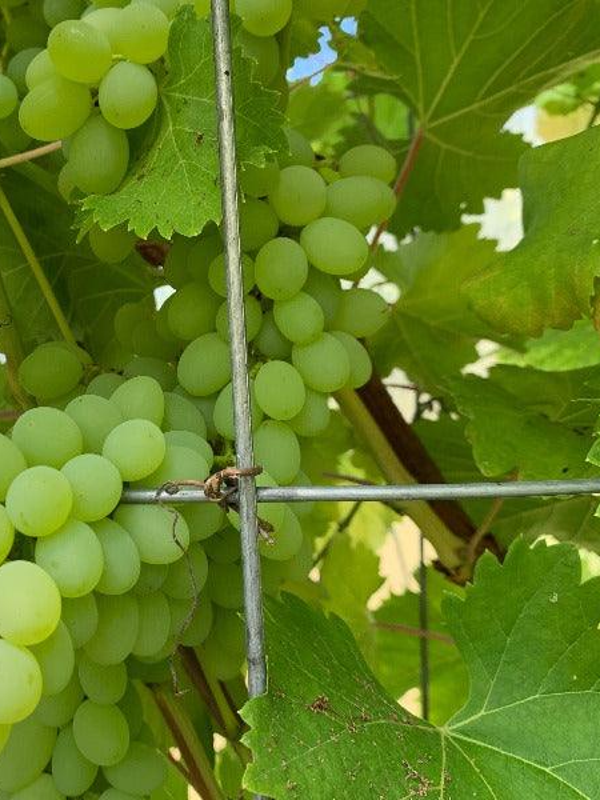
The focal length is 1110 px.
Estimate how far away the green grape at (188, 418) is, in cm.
52.7
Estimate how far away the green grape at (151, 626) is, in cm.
49.0
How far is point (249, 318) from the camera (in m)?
0.540
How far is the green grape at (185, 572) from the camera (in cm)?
50.0
